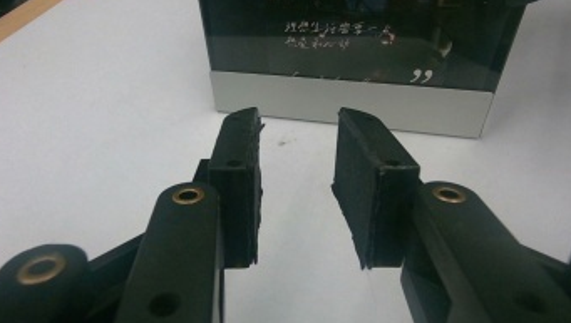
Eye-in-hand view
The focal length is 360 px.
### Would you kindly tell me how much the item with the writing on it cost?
I'm sorry, but I can't tell its price from the photo.

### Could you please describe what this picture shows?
Two black gripper jaws are held open above a white surface, with a dark, glossy panel that has a silver lower edge and light handwritten-style writing standing behind them.

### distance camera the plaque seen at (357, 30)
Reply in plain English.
About 18.2cm.

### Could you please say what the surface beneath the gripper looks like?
It is a plain, white, flat surface.

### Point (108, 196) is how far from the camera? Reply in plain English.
I'd say 20.8cm.

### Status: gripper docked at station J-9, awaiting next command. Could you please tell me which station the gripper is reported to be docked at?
The gripper is reported to be docked at station J-9.

